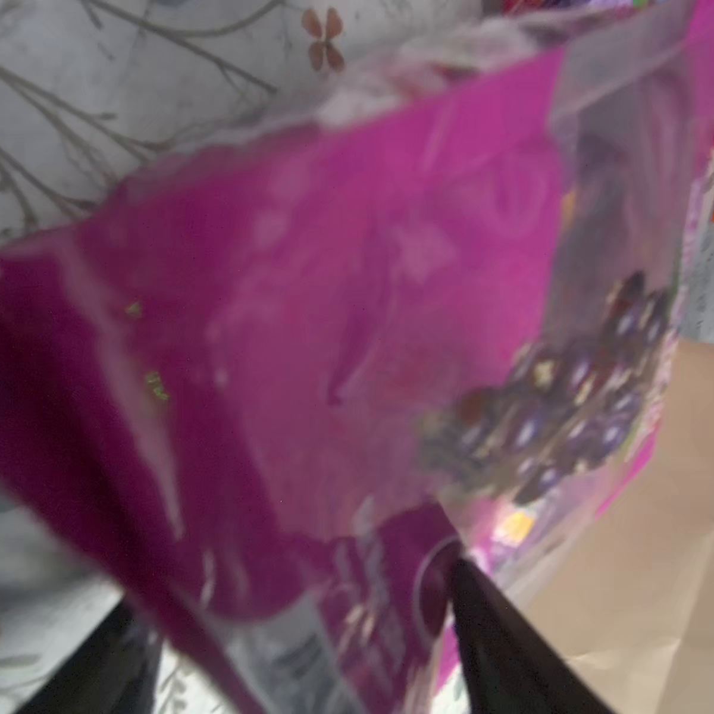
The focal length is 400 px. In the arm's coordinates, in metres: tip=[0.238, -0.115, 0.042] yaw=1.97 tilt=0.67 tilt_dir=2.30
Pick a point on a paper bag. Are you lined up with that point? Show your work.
Paper bag: pixel (708, 606)
Spot straight below the gripper: (242, 519)
Gap right in the picture ~ 0.213 m
Gap up in the picture ~ -0.092 m
Picture right, in the arm's axes = (cos(yaw), sin(yaw)) = (cos(1.97), sin(1.97)) = (-0.389, 0.921)
Picture up, in the arm's axes = (-sin(yaw), cos(yaw)) = (-0.921, -0.389)
Move = gap right * picture right + gap up * picture up = 0.213 * (-0.389, 0.921) + (-0.092) * (-0.921, -0.389) = (0.002, 0.232) m
Goal = tip + move = (0.238, -0.115) + (0.002, 0.232) = (0.240, 0.117) m
Length of the move = sqrt(0.002**2 + 0.232**2) = 0.232 m
Lined up (within 0.02 m)? 0.232 >= 0.02, so no
